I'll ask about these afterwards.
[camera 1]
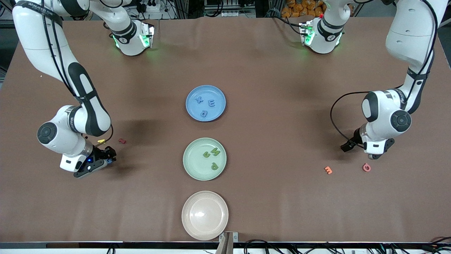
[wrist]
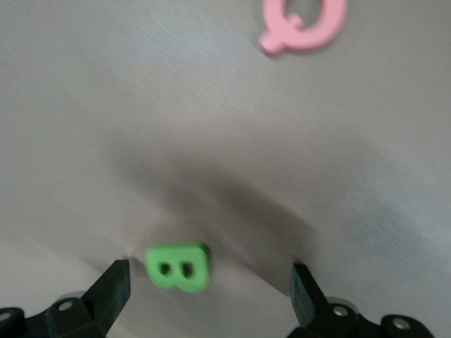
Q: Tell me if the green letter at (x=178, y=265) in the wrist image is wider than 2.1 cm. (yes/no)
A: Yes
